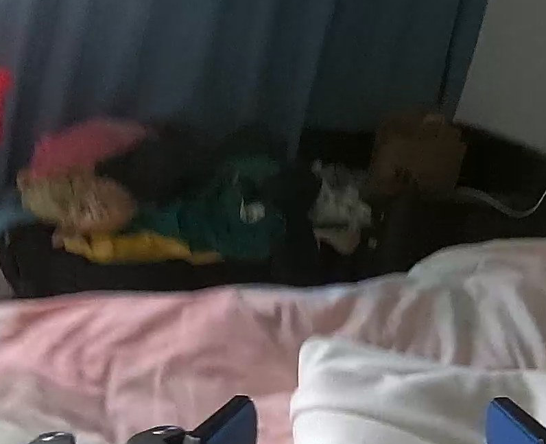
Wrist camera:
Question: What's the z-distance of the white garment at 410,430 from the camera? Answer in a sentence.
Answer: From where the picture was taken, the white garment at 410,430 is about 376 millimeters away.

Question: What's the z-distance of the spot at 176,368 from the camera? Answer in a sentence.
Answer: From where the picture was taken, the spot at 176,368 is about 521 millimeters away.

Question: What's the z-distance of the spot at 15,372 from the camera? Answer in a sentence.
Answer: From where the picture was taken, the spot at 15,372 is about 471 millimeters away.

